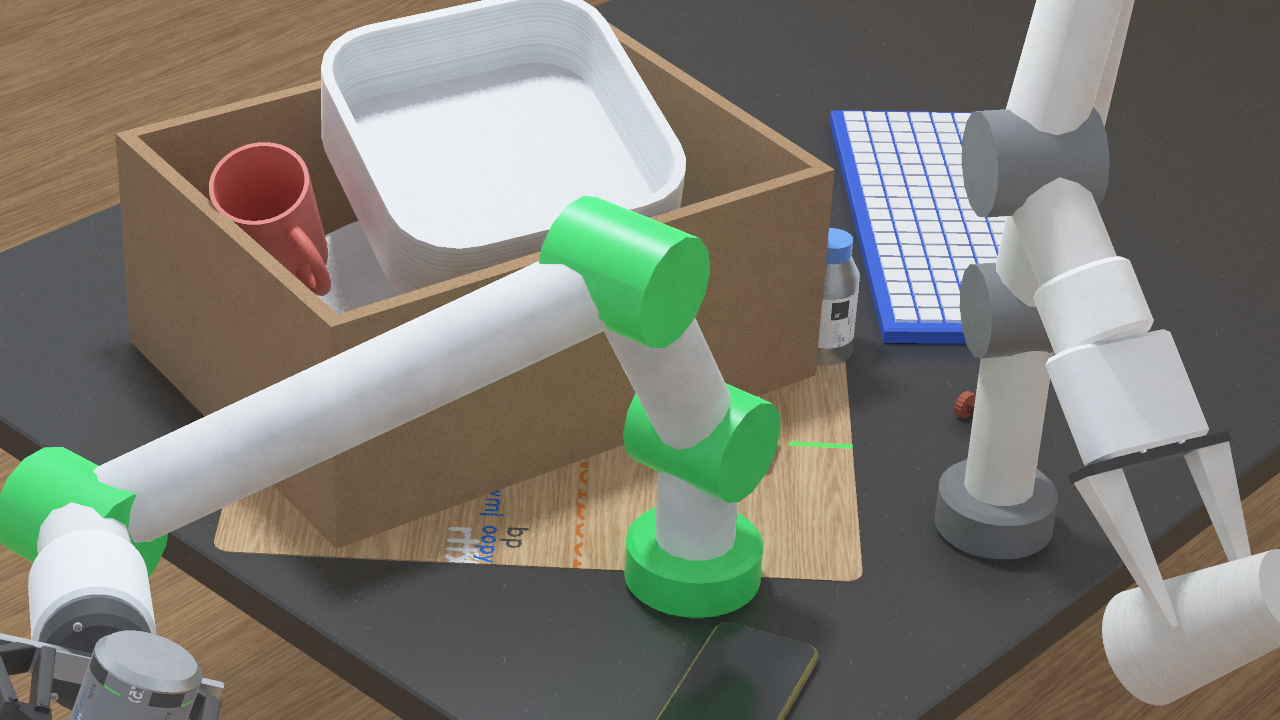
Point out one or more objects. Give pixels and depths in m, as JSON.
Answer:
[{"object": "mug", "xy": [267, 195], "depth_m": 1.827}, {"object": "bin", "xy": [488, 132], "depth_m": 1.892}]

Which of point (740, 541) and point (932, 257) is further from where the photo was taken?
point (932, 257)

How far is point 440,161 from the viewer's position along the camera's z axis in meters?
1.868

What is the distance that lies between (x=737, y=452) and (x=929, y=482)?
9.70 inches

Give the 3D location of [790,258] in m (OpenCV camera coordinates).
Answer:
(0.105, -0.071, 1.857)

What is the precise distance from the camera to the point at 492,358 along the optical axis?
1490 mm

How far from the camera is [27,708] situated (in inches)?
51.02

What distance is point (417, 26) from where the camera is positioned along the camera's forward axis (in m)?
1.873

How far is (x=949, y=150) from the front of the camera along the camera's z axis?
7.237ft

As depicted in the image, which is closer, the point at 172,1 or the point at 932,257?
the point at 932,257

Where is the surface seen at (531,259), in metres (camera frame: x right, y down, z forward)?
(-0.070, -0.065, 1.718)

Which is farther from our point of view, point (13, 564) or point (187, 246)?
point (13, 564)

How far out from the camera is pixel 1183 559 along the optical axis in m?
2.885

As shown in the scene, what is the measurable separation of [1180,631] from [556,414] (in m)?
0.518

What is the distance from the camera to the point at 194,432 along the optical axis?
1.504 m

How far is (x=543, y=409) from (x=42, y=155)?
1939 millimetres

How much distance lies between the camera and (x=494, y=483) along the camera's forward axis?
70.35 inches

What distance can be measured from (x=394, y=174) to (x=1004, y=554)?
19.63 inches
